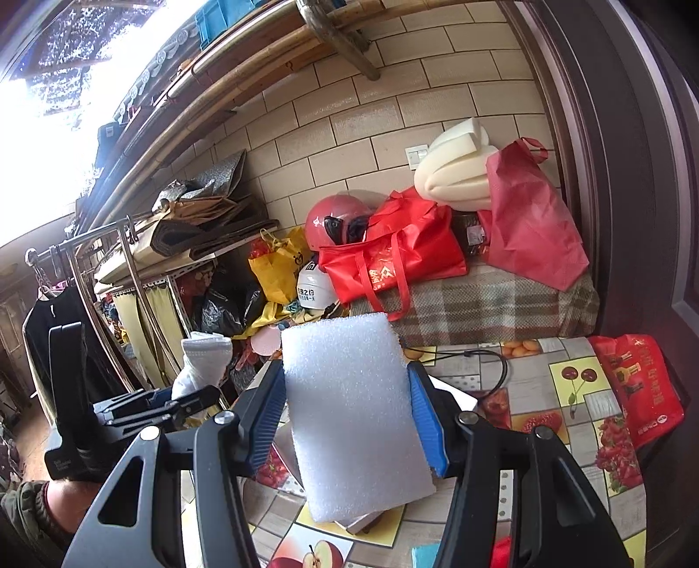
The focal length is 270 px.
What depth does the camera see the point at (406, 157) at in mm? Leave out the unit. 864
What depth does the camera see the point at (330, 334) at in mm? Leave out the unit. 131
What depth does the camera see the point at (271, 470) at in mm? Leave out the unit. 411
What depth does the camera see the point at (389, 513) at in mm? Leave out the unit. 295
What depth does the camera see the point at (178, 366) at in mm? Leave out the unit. 893
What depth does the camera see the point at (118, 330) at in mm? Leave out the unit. 2033
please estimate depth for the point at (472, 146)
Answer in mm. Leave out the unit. 529
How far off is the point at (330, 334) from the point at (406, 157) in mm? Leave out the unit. 922
